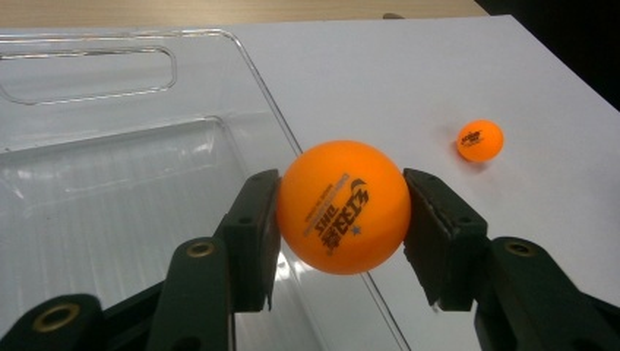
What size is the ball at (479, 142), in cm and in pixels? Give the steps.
Physical span: about 3.8 cm
Endpoints: (479, 120), (479, 161)
Span in pixels = 161 - 120 = 41 px
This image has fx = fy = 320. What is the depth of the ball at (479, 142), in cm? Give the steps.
Distance = focal length * physical span / span in pixels = 320 * 3.8 / 41 = 29.7 cm
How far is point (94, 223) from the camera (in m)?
0.184
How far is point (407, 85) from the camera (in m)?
0.350
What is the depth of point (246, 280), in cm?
7.4
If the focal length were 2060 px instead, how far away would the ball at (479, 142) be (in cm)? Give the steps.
Distance = focal length * physical span / span in pixels = 2060 * 3.8 / 41 = 190.9 cm
